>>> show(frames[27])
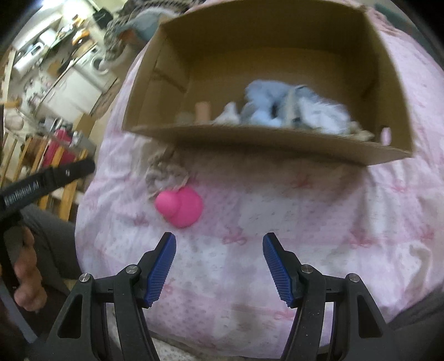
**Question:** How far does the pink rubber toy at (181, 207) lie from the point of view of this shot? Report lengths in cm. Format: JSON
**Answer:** {"estimate_cm": 17.0}

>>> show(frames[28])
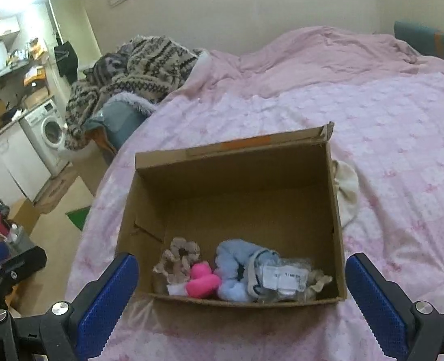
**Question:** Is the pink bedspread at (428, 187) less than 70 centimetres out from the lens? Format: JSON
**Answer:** {"estimate": true}

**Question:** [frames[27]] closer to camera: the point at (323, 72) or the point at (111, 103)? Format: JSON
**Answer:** {"estimate": "point at (323, 72)"}

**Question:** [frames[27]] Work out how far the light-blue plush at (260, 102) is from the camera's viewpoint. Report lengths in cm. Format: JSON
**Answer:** {"estimate_cm": 16.7}

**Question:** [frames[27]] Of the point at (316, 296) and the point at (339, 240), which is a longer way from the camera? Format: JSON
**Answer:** {"estimate": "point at (339, 240)"}

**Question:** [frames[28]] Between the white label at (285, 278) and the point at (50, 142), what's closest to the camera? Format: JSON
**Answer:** {"estimate": "white label at (285, 278)"}

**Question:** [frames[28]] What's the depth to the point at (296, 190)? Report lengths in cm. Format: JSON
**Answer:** {"estimate_cm": 37.0}

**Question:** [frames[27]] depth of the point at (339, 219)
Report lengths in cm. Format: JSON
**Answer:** {"estimate_cm": 13.5}

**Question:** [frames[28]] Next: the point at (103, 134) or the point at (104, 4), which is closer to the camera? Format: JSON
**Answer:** {"estimate": "point at (103, 134)"}

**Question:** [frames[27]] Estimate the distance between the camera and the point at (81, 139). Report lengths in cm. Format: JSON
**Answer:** {"estimate_cm": 109.9}

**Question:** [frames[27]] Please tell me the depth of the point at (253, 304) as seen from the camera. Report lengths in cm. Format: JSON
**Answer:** {"estimate_cm": 12.6}

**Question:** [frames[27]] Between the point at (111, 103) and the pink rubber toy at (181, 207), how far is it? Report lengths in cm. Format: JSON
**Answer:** {"estimate_cm": 224.3}

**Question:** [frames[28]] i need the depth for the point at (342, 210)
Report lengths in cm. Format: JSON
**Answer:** {"estimate_cm": 36.3}

